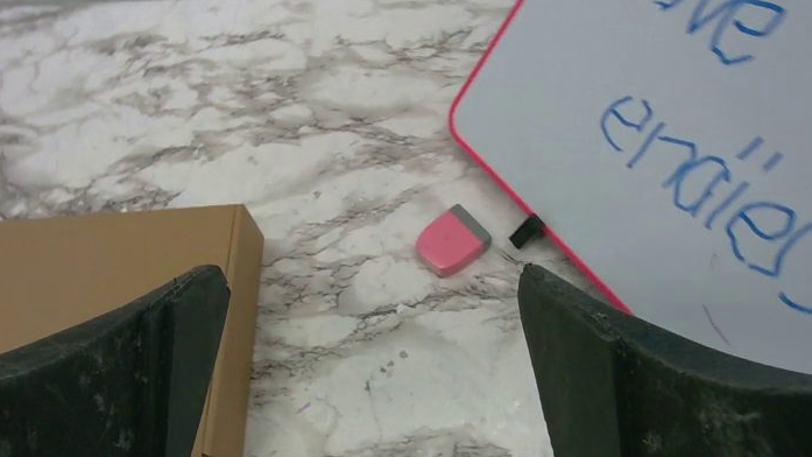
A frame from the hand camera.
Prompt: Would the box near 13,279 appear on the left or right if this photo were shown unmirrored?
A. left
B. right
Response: A.

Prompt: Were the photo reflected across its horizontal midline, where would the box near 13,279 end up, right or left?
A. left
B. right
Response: A.

